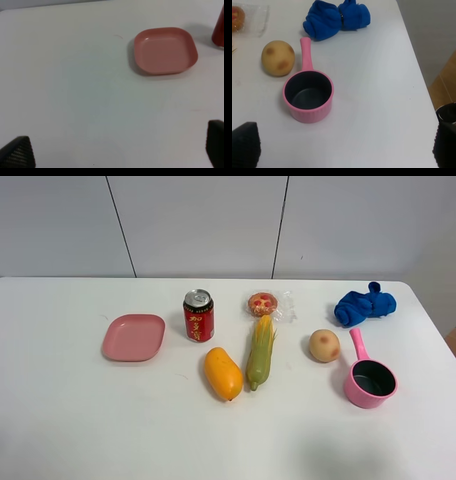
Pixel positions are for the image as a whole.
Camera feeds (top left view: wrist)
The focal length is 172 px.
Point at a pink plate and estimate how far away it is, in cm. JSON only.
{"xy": [165, 50], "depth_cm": 45.4}
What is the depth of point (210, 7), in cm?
54.7
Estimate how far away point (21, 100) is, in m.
0.399
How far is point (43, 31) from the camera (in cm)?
54.9
